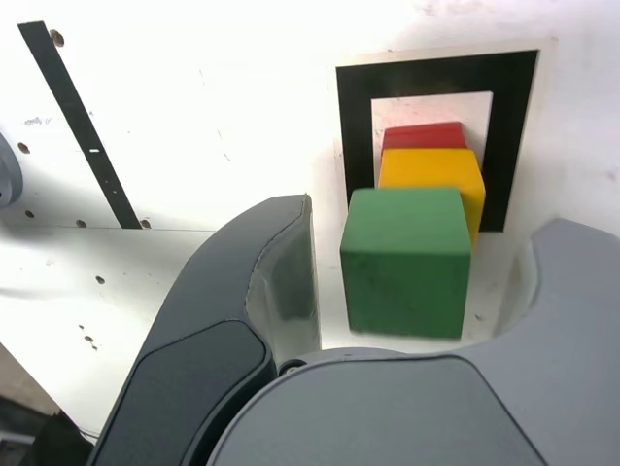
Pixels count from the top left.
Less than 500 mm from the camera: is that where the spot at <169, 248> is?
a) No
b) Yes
b
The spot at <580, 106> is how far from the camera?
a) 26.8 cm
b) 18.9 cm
b
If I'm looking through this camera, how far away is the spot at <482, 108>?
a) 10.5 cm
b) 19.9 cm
b
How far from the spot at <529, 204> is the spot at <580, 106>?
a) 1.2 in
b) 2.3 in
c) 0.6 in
b
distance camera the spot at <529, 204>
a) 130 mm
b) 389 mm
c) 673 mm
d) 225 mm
d
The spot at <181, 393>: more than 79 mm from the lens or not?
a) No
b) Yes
a
